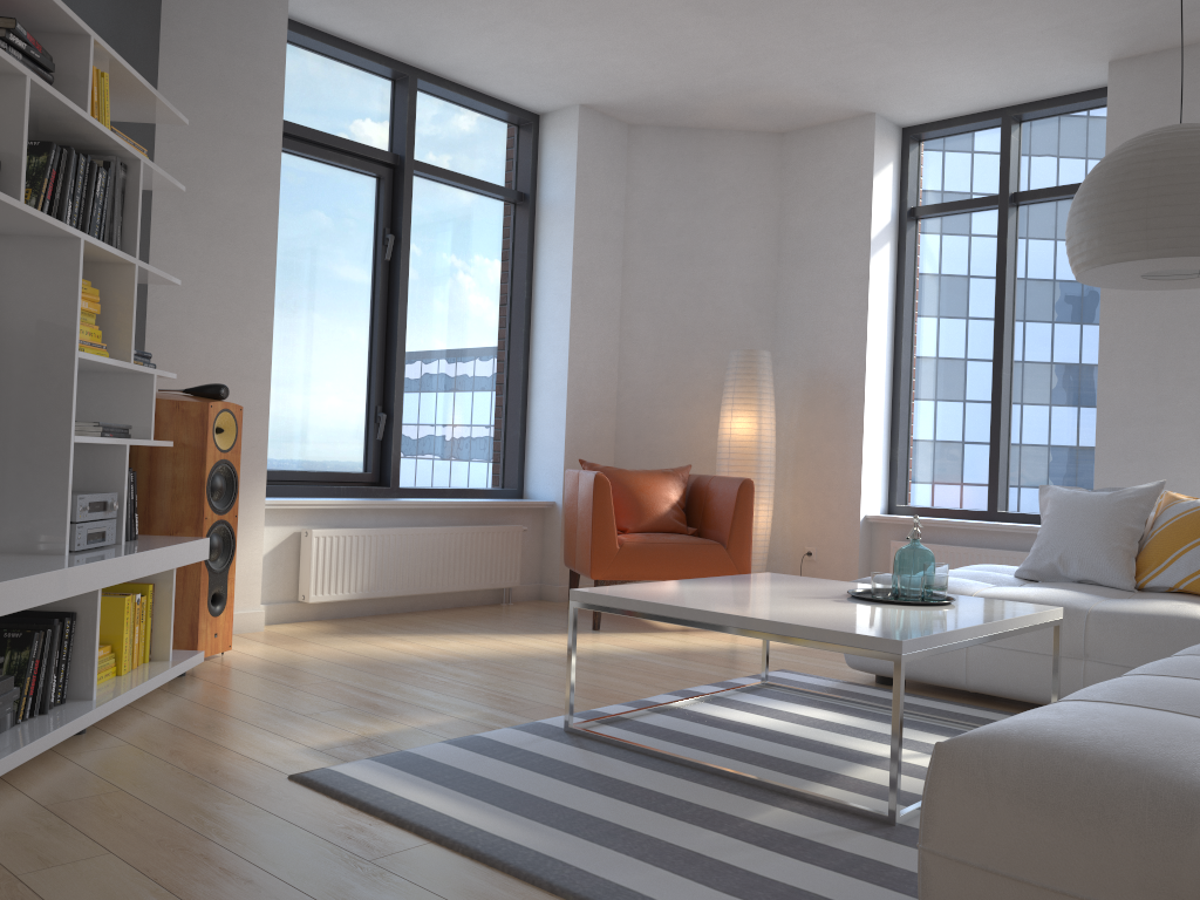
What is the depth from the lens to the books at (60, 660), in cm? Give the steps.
Edges: (35, 609), (35, 715)
Physical span across the line of sight ≈ 30.5 cm
Span in pixels = 715 − 609 = 106 px
Focal length ≈ 1040 px
Depth = focal length × physical span / span in pixels = 1040 × 30.5 / 106 = 299.2 cm
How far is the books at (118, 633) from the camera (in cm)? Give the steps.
Edges: (119, 593), (116, 675)
Physical span across the line of sight ≈ 26.9 cm
Span in pixels = √((119 − 116)² + (675 − 593)²) = 82 px
Depth = focal length × physical span / span in pixels = 1040 × 26.9 / 82 = 341.2 cm
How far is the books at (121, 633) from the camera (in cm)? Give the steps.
Edges: (119, 593), (117, 675)
Physical span across the line of sight ≈ 27.8 cm
Span in pixels = √((119 − 117)² + (675 − 593)²) = 82 px
Depth = focal length × physical span / span in pixels = 1040 × 27.8 / 82 = 352.6 cm
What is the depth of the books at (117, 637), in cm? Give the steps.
Edges: (120, 593), (117, 676)
Physical span across the line of sight ≈ 26.9 cm
Span in pixels = √((120 − 117)² + (676 − 593)²) = 83 px
Depth = focal length × physical span / span in pixels = 1040 × 26.9 / 83 = 337.1 cm
